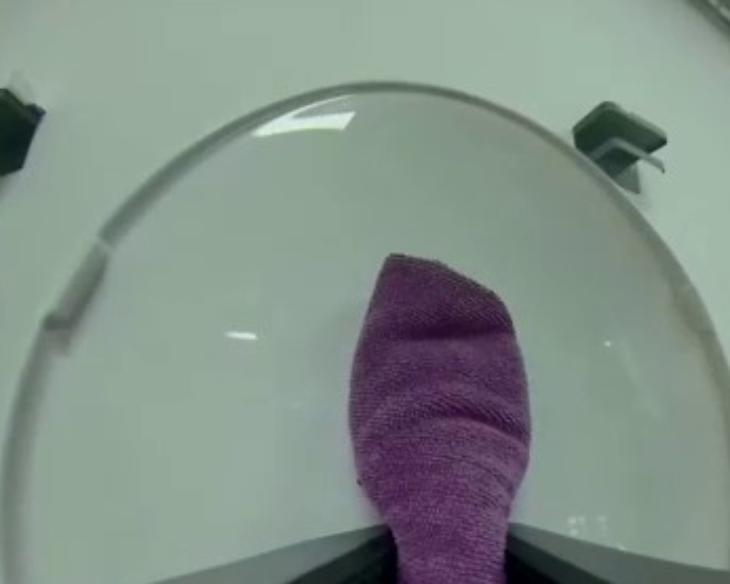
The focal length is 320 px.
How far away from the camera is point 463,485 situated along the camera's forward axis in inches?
2.71

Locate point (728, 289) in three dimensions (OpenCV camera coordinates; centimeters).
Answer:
(87.8, -6.9, 48.9)

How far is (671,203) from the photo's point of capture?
0.515m

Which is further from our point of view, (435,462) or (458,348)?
(458,348)

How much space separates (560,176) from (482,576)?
0.601 ft

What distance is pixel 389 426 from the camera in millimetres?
86

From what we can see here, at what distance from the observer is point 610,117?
0.432 meters

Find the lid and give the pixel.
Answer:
[186, 422]

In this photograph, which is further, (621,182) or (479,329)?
(621,182)

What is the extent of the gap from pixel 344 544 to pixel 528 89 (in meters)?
0.711

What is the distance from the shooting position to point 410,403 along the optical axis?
87 millimetres

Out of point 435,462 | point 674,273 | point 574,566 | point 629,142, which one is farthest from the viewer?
point 629,142

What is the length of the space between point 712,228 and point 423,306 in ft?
3.071

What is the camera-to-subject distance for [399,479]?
2.97 inches

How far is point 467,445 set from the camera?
0.077m

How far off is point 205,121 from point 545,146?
1.558ft

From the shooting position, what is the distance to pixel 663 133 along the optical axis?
1.405 ft

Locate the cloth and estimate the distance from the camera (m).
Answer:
(442, 443), 0.078 m

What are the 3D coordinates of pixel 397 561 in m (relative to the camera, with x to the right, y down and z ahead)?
(0.005, 0.067, 0.062)
